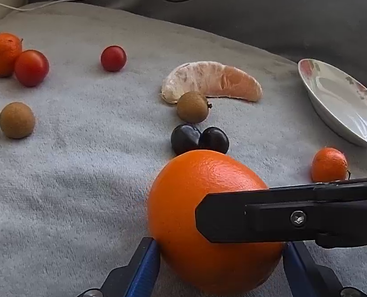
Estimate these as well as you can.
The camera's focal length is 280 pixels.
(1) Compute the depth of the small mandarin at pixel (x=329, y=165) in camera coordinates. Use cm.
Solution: 20.7
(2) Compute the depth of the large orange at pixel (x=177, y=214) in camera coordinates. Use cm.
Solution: 11.4
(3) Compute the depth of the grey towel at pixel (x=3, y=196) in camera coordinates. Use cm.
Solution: 14.1
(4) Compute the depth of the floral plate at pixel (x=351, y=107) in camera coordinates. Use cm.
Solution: 34.9
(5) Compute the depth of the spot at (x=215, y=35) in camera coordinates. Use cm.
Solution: 37.2
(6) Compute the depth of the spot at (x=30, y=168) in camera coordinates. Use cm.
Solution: 15.8
